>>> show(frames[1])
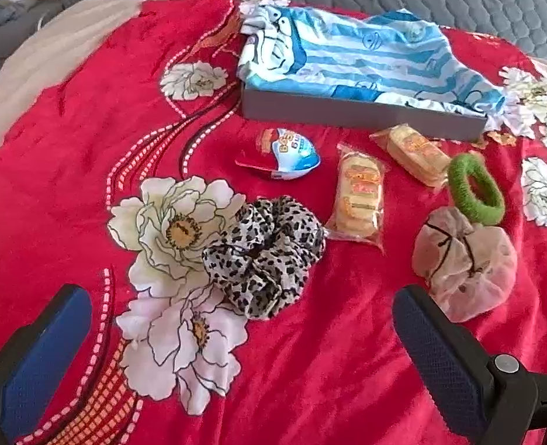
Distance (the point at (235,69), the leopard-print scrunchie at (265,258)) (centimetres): 30.0
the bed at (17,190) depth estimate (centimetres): 27.9
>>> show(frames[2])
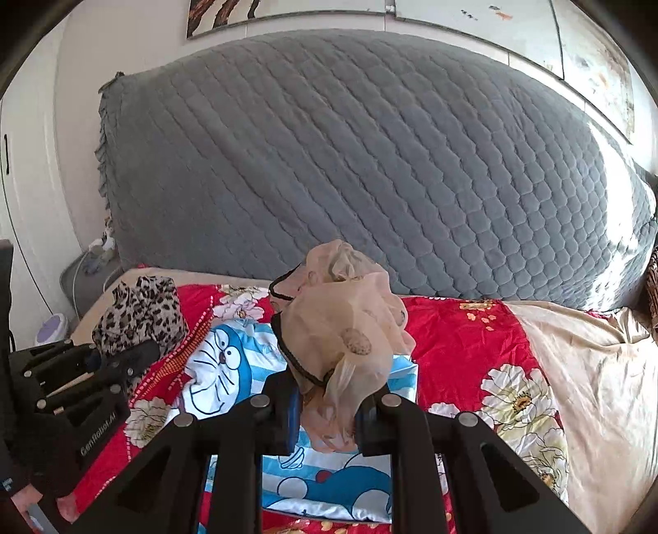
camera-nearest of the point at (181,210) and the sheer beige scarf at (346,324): sheer beige scarf at (346,324)
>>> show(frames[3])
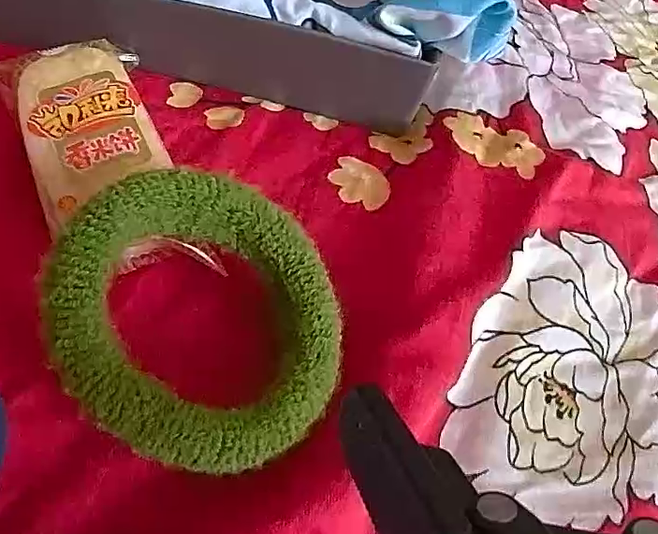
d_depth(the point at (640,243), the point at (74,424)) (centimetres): 8.2
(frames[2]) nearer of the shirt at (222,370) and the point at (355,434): point at (355,434)
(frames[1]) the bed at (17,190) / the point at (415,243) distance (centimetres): 37.0
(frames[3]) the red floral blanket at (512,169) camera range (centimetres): 21.2
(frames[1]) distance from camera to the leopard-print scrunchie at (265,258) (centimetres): 26.1
